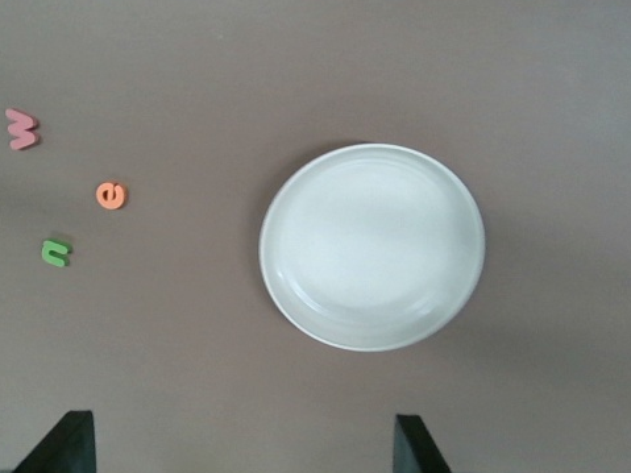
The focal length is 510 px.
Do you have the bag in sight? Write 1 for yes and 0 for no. 0
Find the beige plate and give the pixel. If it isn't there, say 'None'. <372, 245>
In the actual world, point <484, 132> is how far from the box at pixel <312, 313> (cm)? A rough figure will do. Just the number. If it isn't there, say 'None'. None
